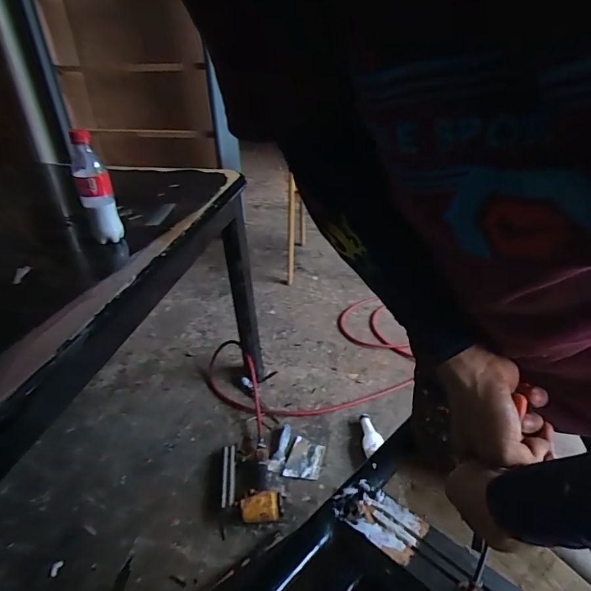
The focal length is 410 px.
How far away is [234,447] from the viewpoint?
4.000 feet

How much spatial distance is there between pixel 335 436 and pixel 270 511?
13.14 inches

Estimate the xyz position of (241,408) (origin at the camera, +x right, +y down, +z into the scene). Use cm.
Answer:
(-18.2, 38.2, 136.8)

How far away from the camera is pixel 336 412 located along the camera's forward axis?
53.16 inches

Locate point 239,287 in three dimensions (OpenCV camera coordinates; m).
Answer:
(-0.176, -0.024, 1.272)

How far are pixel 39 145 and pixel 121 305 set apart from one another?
2.027m

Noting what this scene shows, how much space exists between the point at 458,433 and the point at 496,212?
0.250 metres

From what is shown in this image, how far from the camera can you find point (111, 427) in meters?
1.313

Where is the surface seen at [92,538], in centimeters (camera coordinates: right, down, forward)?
(-52.0, 62.3, 104.3)

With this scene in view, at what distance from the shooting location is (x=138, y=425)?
1.338 m

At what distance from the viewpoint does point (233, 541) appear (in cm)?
101.2

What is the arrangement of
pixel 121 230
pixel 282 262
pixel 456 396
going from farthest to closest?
1. pixel 282 262
2. pixel 121 230
3. pixel 456 396

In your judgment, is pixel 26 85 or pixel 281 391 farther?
pixel 26 85

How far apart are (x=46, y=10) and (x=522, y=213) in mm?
2656

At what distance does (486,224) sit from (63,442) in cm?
141.1

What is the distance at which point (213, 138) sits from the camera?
2168mm

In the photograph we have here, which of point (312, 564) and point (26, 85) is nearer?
point (312, 564)

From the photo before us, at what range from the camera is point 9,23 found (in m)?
2.010

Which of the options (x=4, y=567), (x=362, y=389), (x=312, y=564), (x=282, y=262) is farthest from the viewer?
(x=282, y=262)

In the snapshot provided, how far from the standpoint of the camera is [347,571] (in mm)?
460

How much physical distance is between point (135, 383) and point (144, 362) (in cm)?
8.8

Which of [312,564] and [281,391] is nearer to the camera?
[312,564]

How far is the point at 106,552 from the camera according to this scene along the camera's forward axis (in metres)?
1.011
